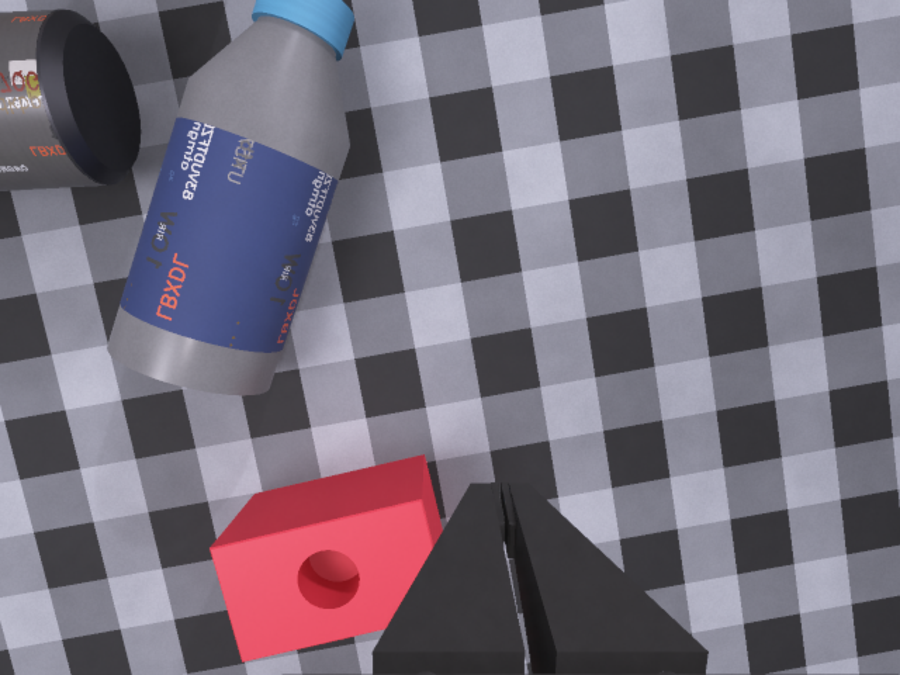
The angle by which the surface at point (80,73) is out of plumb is 0 deg.
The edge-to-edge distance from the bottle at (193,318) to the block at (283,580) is 4.2 cm.
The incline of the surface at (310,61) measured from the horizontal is 45 deg.
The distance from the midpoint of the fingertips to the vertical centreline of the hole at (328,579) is 6.5 cm.
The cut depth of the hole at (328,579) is 1.7 cm.
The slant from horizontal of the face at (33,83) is 4 deg.
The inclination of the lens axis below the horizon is 84 deg.
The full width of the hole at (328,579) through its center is 2.0 cm.
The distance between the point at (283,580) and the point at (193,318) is 8.8 cm.
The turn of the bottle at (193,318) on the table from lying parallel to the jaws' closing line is 71 deg.
